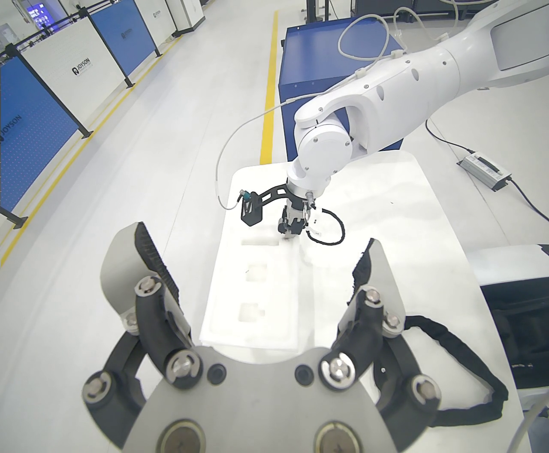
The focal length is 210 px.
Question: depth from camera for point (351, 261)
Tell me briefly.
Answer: It's 49 cm away.

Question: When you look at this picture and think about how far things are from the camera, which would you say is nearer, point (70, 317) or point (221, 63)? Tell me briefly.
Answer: The closer one is point (70, 317).

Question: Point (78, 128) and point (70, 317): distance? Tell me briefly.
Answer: Just about 267 cm.

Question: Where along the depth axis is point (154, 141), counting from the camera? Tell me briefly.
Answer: It's 218 cm away.

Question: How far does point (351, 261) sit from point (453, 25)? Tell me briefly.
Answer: The distance is about 422 cm.

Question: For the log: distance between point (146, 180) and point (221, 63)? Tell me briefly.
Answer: Straight line: 247 cm.

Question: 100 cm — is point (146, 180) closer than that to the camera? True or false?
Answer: false

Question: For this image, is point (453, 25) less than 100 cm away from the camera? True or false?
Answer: false

